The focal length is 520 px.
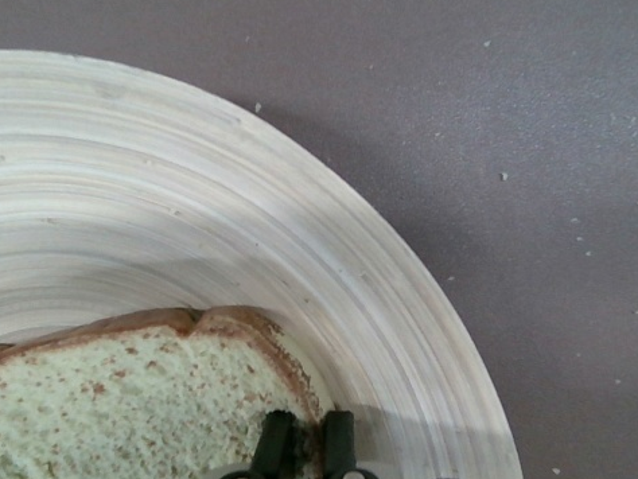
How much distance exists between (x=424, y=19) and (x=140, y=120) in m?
0.098

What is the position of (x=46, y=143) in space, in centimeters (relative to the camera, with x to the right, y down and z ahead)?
(-7.6, -2.7, 14.9)

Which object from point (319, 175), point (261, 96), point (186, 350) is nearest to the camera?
point (319, 175)

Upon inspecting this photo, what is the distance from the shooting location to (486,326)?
7.00 inches

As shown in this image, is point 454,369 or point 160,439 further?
point 160,439

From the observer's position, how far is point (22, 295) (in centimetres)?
17.6

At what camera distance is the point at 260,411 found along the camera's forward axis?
0.517ft

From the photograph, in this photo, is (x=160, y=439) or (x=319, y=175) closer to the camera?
(x=319, y=175)

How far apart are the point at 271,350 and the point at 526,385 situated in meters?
0.091

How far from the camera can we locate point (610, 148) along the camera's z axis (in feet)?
0.556

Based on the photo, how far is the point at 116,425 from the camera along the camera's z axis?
16.6cm

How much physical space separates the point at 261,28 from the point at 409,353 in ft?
0.391

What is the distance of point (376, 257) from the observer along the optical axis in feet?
0.445

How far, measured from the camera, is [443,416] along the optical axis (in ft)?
0.459

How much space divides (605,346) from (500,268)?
0.046 metres

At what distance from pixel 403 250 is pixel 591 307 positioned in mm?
86

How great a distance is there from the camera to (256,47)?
0.593ft

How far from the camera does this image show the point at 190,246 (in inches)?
6.23

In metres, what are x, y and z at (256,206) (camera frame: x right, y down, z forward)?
(-0.017, -0.009, 0.143)

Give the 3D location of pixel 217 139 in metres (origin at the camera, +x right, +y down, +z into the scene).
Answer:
(-0.026, -0.026, 0.139)

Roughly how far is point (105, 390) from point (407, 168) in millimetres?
122

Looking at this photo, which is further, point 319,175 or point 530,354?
point 530,354

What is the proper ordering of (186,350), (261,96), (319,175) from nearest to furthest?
(319,175) → (186,350) → (261,96)
